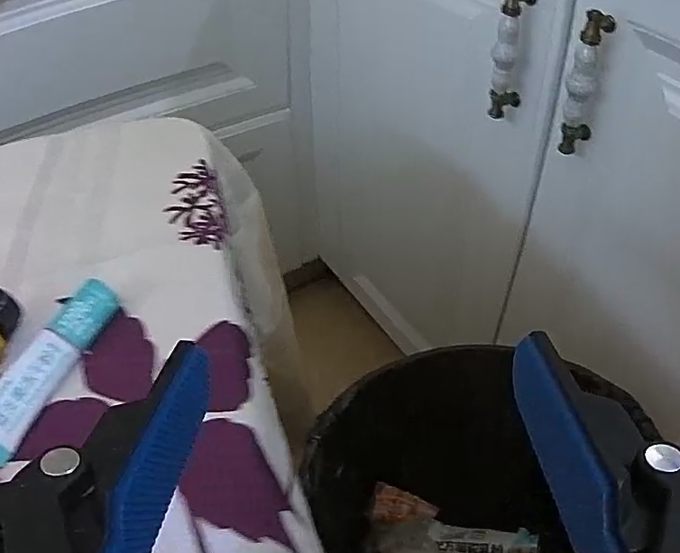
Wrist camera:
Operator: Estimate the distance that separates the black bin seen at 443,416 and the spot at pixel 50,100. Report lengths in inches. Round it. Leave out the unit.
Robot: 21
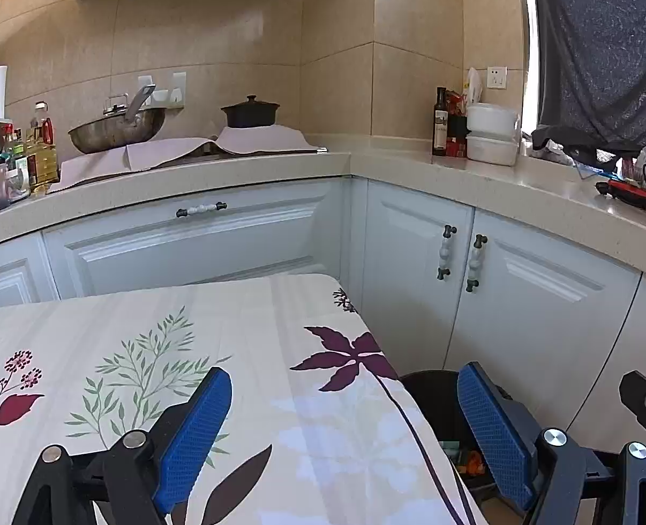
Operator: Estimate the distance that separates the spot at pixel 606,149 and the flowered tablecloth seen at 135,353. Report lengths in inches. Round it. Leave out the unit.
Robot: 48
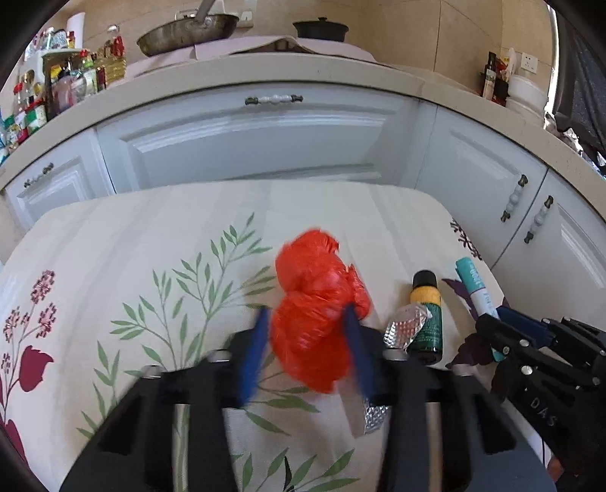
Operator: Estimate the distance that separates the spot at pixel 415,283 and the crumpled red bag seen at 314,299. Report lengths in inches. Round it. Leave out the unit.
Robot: 3
